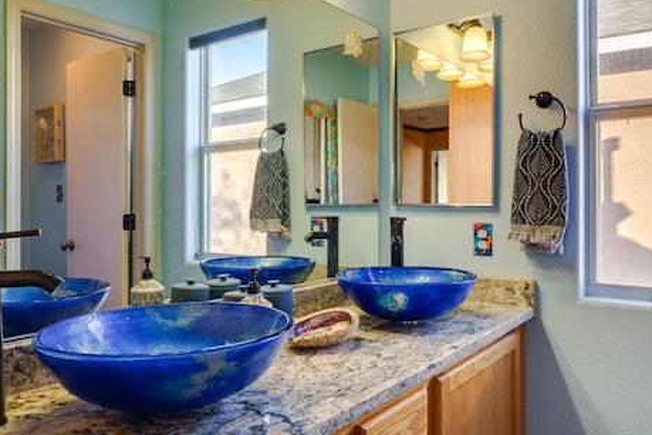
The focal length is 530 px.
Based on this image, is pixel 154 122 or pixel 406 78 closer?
pixel 154 122

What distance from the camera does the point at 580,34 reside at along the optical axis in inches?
70.5

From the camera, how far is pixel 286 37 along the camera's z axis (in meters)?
1.85

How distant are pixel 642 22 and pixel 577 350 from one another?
117cm

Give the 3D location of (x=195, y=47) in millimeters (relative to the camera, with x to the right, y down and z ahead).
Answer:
(-372, -488, 1549)

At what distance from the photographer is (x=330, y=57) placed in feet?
6.78

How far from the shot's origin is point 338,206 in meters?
2.09

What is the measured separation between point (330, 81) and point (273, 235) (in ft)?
2.21

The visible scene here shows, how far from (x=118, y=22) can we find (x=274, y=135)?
620 millimetres

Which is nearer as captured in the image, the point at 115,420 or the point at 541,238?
the point at 115,420

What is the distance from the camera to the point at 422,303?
153 centimetres

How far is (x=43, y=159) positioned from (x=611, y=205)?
69.2 inches

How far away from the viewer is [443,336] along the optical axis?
1481 millimetres

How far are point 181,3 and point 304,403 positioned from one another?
1120 millimetres

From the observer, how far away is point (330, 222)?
6.72 ft

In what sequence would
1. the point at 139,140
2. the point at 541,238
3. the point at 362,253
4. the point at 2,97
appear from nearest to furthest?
the point at 2,97 → the point at 139,140 → the point at 541,238 → the point at 362,253

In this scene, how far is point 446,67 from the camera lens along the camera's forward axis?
2089 millimetres

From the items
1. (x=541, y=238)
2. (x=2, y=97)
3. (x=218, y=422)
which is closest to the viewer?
(x=218, y=422)

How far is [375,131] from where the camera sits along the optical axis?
2258 millimetres

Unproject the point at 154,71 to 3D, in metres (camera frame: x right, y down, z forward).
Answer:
(-0.46, -0.39, 1.46)

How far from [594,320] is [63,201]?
1642mm

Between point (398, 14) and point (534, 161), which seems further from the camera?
point (398, 14)

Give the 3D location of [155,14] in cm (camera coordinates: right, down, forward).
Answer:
(-45, -54, 145)
